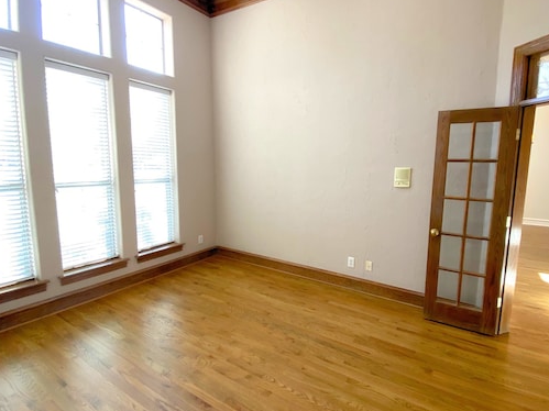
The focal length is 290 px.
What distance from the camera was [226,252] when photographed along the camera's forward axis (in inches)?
181

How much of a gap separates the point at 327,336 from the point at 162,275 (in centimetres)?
242

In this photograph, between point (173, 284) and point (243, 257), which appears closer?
point (173, 284)

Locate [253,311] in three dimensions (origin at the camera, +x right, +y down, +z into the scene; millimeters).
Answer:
(-192, 1075, 2961)

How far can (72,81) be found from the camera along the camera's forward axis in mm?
3037

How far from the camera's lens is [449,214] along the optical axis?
2.60 metres

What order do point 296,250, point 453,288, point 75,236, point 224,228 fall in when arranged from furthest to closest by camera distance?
point 224,228 > point 296,250 > point 75,236 > point 453,288

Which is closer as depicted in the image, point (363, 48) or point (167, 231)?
point (363, 48)

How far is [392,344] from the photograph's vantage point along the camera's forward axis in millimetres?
2356

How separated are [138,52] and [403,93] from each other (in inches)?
124

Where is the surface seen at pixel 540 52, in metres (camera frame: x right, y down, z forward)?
(2.05, -1.18, 1.97)

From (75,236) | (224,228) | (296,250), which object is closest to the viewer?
(75,236)

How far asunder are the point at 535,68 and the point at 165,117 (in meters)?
3.96

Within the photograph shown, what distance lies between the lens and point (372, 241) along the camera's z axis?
3.19 meters

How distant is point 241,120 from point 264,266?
83.7 inches

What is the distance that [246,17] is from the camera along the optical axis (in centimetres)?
384

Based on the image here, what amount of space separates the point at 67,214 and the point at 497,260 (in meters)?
4.14

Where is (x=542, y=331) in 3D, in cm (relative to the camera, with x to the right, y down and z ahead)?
(247, 116, 242)

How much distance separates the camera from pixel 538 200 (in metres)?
6.41

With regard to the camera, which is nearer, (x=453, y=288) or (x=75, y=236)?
(x=453, y=288)

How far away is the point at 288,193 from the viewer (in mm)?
3821

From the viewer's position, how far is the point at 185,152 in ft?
13.5

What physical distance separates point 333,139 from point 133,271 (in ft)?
9.55
